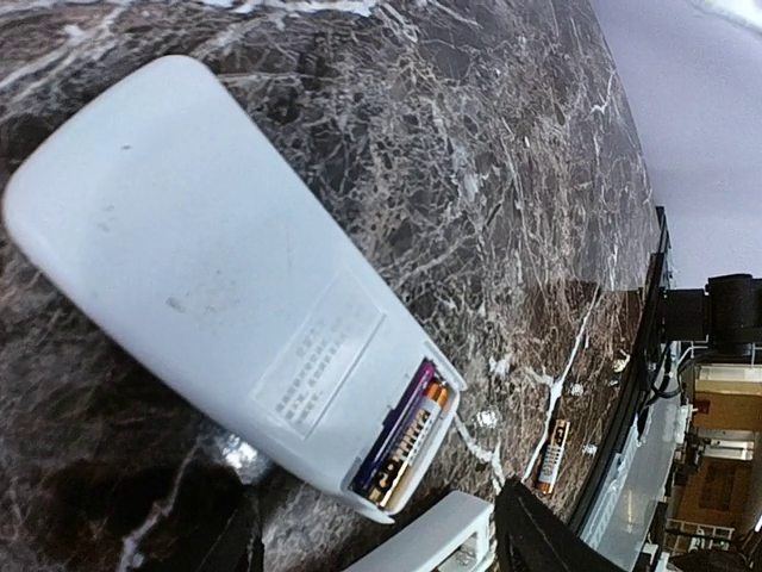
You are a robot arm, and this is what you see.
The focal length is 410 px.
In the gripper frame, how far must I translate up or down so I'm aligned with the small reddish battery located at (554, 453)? down: 8.1 cm
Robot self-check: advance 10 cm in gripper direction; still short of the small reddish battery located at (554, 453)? no
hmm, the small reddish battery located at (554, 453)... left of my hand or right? right
